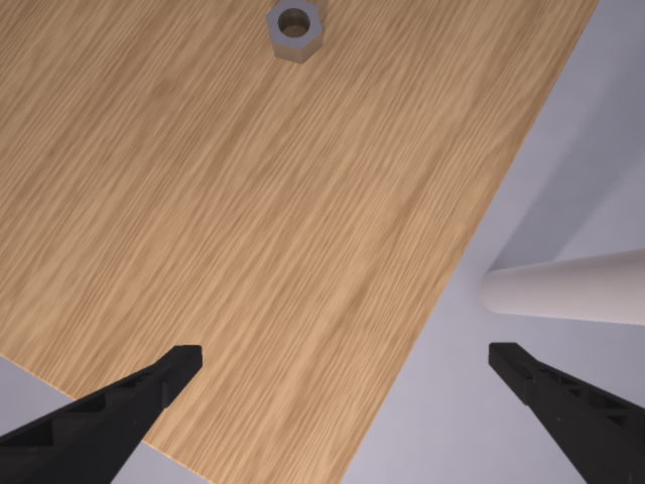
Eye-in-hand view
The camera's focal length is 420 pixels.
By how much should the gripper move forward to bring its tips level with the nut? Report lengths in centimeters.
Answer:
~14.6cm.
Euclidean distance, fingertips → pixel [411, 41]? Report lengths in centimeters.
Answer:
~22.7cm.
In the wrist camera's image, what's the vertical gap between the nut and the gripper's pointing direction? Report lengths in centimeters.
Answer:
17.0cm up.
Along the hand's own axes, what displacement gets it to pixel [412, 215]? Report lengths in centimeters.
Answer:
4.4cm to the right, 4.3cm up, 12.9cm forward.
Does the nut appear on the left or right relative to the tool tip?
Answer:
Left.
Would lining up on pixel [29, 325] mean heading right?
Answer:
No.
